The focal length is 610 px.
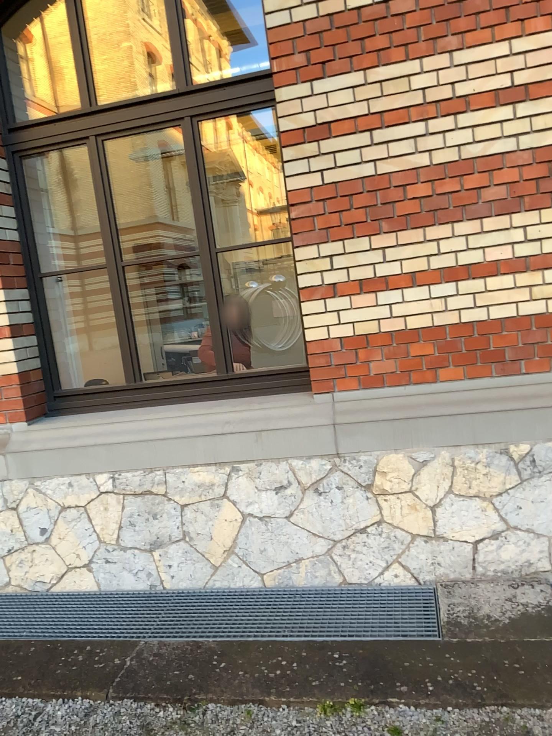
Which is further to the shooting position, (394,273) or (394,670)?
(394,273)

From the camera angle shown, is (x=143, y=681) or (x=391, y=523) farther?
(x=391, y=523)

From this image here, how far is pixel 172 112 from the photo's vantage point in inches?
134

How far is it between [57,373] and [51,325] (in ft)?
1.07

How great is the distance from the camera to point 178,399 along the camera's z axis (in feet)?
11.4

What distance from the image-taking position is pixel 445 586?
3010 millimetres

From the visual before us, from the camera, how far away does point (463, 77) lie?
2.87 meters

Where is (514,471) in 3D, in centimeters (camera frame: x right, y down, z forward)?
(116, 54, 295)

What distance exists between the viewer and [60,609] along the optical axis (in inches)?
127

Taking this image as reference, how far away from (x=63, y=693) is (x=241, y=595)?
0.95 m

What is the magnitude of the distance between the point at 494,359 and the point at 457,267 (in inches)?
19.2

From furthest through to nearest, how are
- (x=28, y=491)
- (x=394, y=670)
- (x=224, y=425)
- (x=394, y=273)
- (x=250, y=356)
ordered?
(x=250, y=356) > (x=28, y=491) > (x=224, y=425) > (x=394, y=273) > (x=394, y=670)

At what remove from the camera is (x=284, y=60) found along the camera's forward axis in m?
3.01

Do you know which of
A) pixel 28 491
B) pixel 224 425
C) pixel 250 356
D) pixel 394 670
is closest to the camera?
pixel 394 670

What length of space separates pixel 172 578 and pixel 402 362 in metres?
1.73

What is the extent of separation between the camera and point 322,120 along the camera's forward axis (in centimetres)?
302

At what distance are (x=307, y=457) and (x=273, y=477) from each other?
22 centimetres

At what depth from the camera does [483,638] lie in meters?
2.55

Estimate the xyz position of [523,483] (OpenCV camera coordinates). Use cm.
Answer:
(121, 60, 295)

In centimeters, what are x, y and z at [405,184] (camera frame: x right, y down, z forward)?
(64, -86, 298)

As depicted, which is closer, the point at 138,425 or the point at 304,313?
the point at 304,313

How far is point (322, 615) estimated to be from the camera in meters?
2.89

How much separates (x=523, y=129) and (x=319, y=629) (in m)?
2.50
